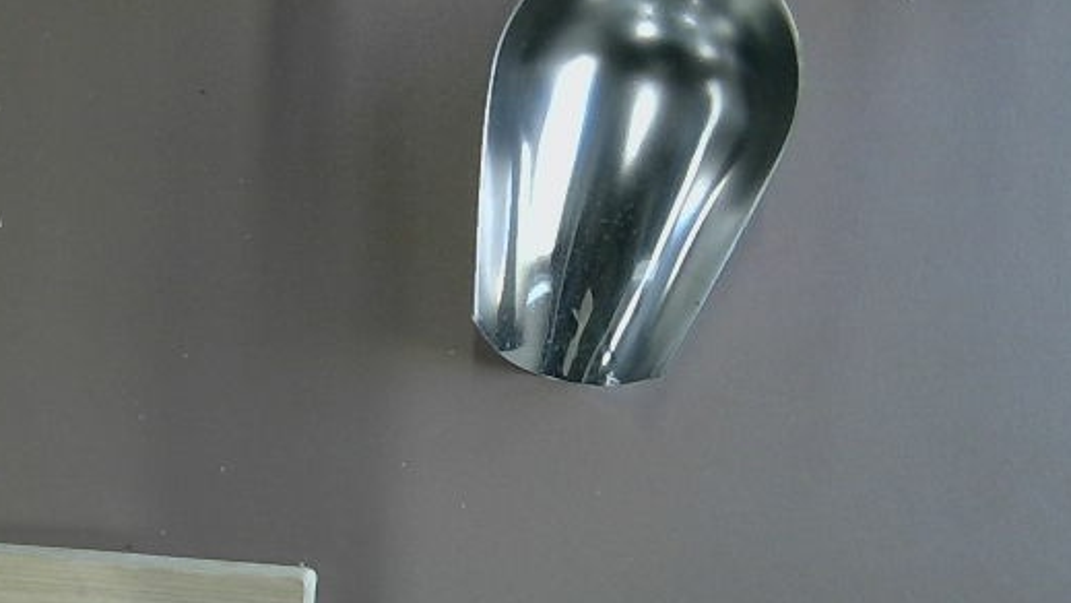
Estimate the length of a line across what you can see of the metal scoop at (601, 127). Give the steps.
Real span ≈ 9.6 cm
Edges: (486, 116), (784, 145)
Span in the image = √((784 - 486)² + (145 - 116)²) = 299 px
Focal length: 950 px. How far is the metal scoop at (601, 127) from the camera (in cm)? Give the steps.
Distance = focal length · real span / span in the image = 950 · 9.6 / 299 = 30.5 cm
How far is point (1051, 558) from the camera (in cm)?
33.3
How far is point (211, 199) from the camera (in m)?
0.349
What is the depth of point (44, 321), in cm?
35.4
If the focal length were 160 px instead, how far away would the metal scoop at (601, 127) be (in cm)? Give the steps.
Distance = focal length · real span / span in the image = 160 · 9.6 / 299 = 5.1 cm
